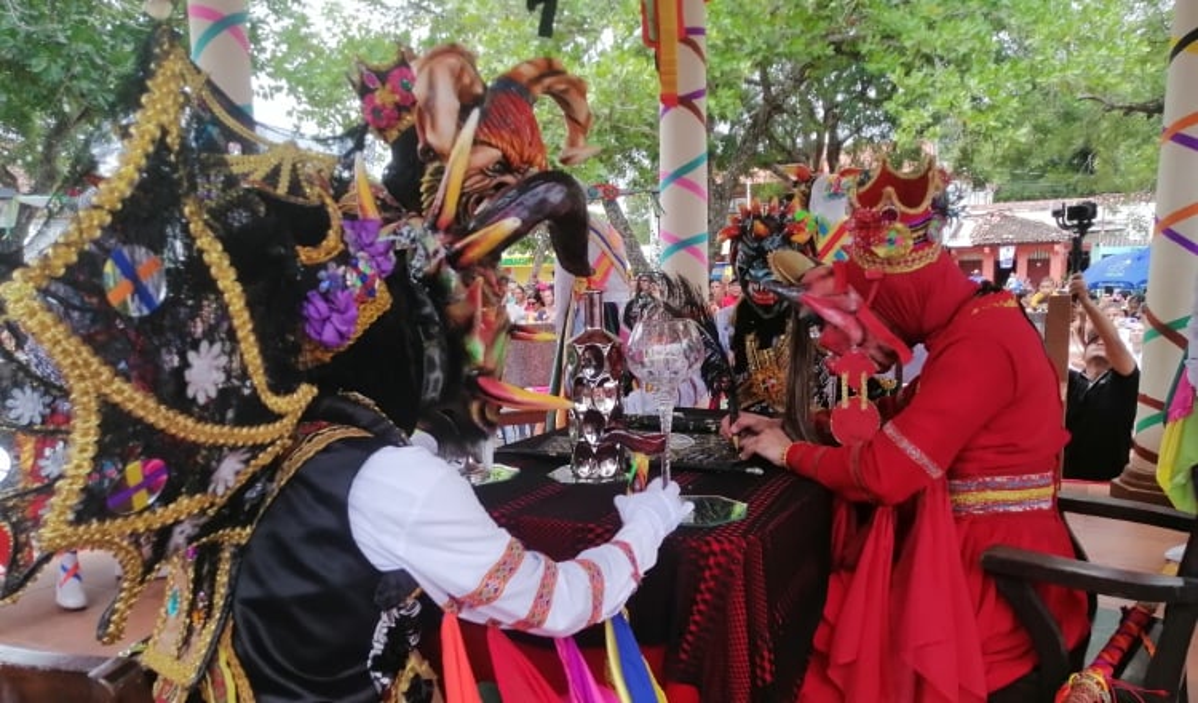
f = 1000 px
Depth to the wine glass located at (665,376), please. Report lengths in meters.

1.75

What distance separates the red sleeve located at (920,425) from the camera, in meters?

1.78

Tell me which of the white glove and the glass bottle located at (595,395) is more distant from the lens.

glass bottle

